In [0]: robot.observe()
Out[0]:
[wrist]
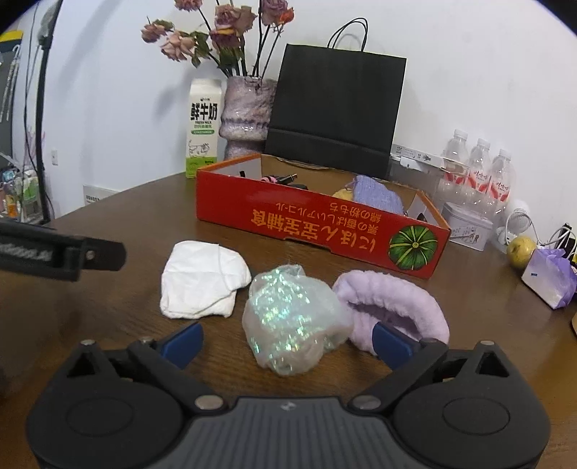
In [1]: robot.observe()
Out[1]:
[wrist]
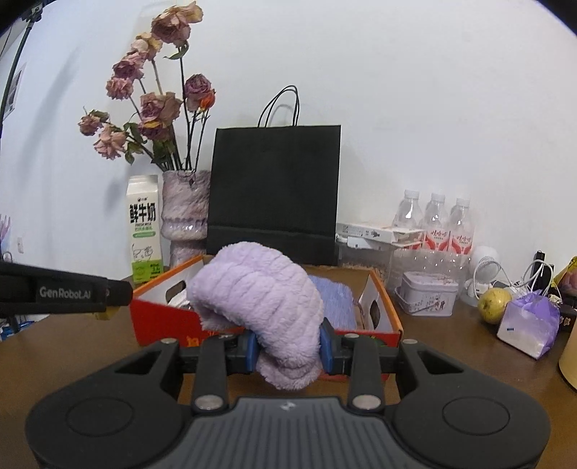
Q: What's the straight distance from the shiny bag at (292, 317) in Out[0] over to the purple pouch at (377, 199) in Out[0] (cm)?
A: The real-world distance between the shiny bag at (292, 317) in Out[0] and the purple pouch at (377, 199) in Out[0] is approximately 28.0 cm.
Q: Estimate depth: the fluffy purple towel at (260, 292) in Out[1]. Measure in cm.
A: The range from the camera to the fluffy purple towel at (260, 292) in Out[1] is 11.8 cm.
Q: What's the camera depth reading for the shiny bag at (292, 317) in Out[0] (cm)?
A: From where the picture was taken, the shiny bag at (292, 317) in Out[0] is about 14.2 cm away.
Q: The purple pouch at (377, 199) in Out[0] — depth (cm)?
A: The z-distance from the camera to the purple pouch at (377, 199) in Out[0] is 36.4 cm.
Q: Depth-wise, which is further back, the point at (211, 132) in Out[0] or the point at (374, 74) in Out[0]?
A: Of the point at (211, 132) in Out[0] and the point at (374, 74) in Out[0], the more distant from the viewpoint is the point at (211, 132) in Out[0].
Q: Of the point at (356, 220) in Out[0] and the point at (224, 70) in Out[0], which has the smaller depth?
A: The point at (356, 220) in Out[0] and the point at (224, 70) in Out[0] differ in depth, and the closer of them is the point at (356, 220) in Out[0].
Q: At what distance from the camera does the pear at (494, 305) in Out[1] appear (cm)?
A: The pear at (494, 305) in Out[1] lies at roughly 37.1 cm from the camera.
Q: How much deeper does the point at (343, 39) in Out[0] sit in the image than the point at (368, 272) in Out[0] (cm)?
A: The distance from the camera to the point at (343, 39) in Out[0] exceeds that to the point at (368, 272) in Out[0] by 26.6 cm.
